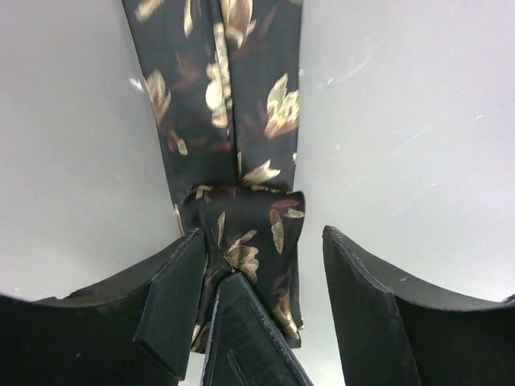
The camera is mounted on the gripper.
distance from fingertips to the fabric at column 219, row 59 (centimeters)? Answer in a sentence.
Answer: The gap from the gripper tips to the fabric at column 219, row 59 is around 8.1 cm.
